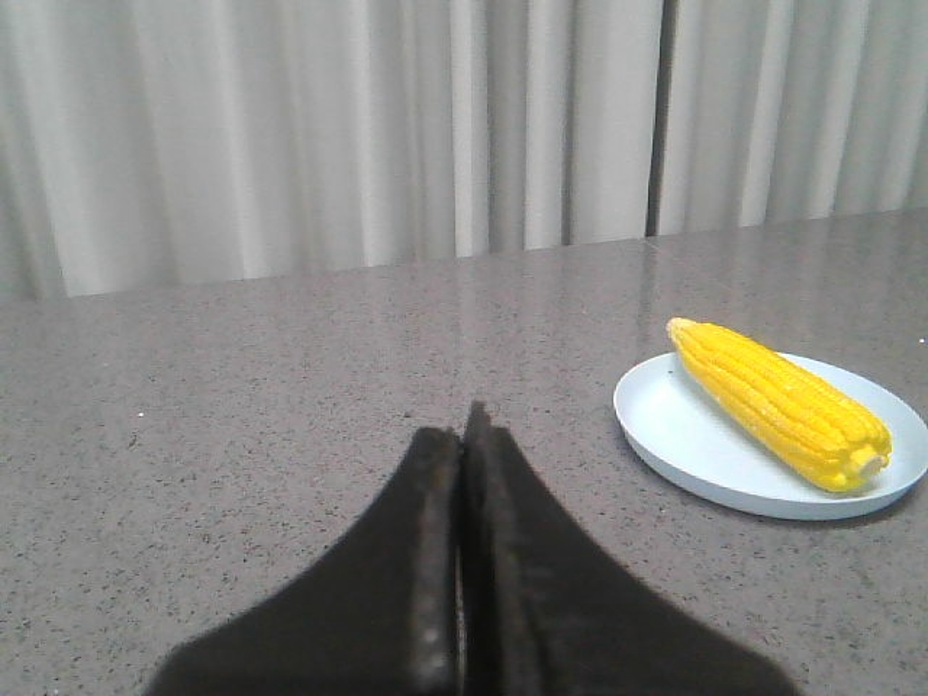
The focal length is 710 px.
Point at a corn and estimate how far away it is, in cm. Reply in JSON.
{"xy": [809, 424], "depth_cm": 39.9}
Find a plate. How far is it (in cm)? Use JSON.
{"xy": [674, 427], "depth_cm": 46.4}
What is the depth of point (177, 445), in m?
0.470
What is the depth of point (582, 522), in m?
0.385
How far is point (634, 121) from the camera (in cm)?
83.4
